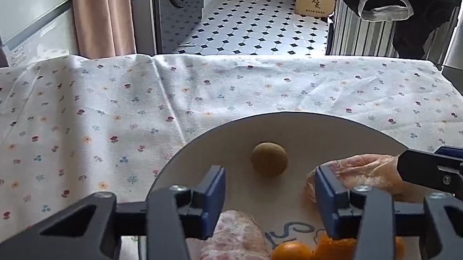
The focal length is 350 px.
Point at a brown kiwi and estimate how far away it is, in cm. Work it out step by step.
Location: (270, 159)
Opposite edges: (250, 160), (288, 160)
Apparent size = 288 - 250 = 38 px
True size ≈ 2.6 cm
Depth = focal length × true size / apparent size = 350 × 2.6 / 38 = 23.9 cm
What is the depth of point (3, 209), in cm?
19.6
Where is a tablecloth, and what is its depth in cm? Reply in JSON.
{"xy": [45, 126], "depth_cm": 27.9}
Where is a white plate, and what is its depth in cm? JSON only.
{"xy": [229, 140], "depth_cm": 24.7}
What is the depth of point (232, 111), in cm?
32.9
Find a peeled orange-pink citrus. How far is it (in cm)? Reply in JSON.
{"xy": [363, 170], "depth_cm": 23.2}
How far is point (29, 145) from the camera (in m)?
0.254
